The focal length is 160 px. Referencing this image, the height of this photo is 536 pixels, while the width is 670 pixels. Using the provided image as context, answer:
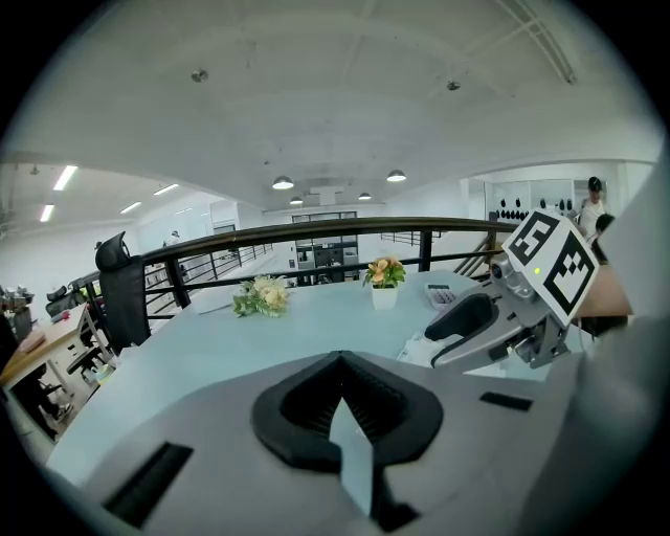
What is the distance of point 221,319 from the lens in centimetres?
39.6

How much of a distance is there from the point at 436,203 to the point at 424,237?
13.939 ft

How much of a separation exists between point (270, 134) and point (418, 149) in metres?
3.662

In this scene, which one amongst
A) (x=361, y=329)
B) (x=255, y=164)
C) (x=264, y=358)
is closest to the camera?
(x=264, y=358)

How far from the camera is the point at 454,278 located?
584mm

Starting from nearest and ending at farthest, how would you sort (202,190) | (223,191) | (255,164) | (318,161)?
(202,190)
(223,191)
(255,164)
(318,161)

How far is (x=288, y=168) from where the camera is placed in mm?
4073

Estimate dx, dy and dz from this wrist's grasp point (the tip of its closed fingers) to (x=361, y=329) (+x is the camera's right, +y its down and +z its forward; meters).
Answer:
(0.044, 0.076, 0.231)

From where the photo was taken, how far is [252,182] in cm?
407.2

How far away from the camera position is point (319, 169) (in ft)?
14.637

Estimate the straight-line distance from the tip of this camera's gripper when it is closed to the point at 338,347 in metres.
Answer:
0.203

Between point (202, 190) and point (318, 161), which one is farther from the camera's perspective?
point (318, 161)

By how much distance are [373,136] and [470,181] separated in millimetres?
2792

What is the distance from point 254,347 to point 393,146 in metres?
5.007

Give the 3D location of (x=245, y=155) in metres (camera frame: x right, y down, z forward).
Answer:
(-2.259, -2.830, 3.002)

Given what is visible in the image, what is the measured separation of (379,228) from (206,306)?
790 mm

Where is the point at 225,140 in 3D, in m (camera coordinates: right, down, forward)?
(-2.325, -2.701, 2.278)

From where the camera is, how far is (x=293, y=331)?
1.138 ft

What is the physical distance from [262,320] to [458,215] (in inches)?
185.12

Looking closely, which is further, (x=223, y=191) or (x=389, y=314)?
(x=223, y=191)

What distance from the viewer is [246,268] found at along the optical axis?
393.3 centimetres

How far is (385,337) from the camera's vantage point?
11.99 inches

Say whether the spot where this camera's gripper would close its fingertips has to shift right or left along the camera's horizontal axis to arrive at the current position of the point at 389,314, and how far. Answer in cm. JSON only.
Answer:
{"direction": "right", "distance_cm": 12.4}

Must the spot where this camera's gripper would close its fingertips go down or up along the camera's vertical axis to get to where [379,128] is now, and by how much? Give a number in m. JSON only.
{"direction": "up", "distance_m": 3.368}

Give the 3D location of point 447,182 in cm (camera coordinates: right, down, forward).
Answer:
(295.2, -241.7, 345.3)

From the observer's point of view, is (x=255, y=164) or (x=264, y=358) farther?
(x=255, y=164)

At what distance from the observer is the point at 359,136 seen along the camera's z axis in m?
3.150
